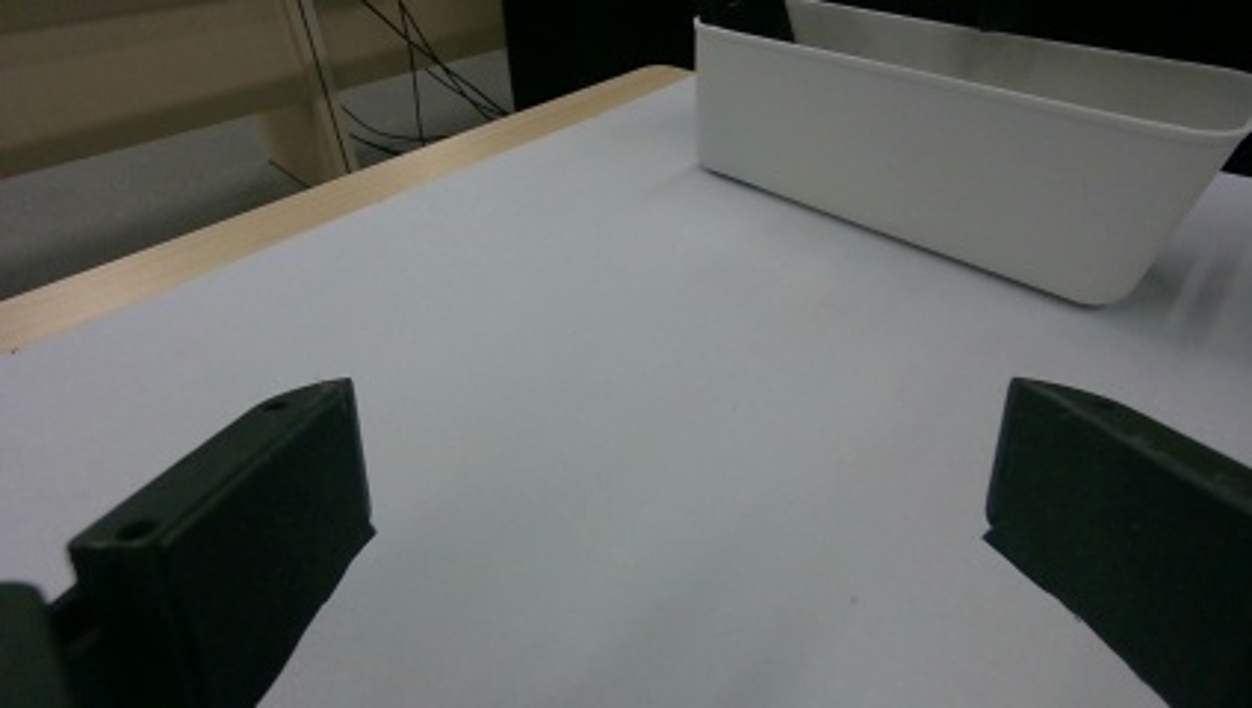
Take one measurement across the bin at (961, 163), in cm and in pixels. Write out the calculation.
Physical size ~ 25.8 cm
Opposite edges: (699, 110), (1200, 193)
Size in pixels = sqrt((1200 - 699)**2 + (193 - 110)**2) = 508 px
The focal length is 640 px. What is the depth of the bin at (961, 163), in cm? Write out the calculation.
Depth = focal length * physical size / size in pixels = 640 * 25.8 / 508 = 32.5 cm
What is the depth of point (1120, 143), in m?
0.28
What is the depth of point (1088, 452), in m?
0.08
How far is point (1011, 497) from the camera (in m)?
0.09
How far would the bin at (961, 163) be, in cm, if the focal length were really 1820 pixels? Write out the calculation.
Depth = focal length * physical size / size in pixels = 1820 * 25.8 / 508 = 92.4 cm
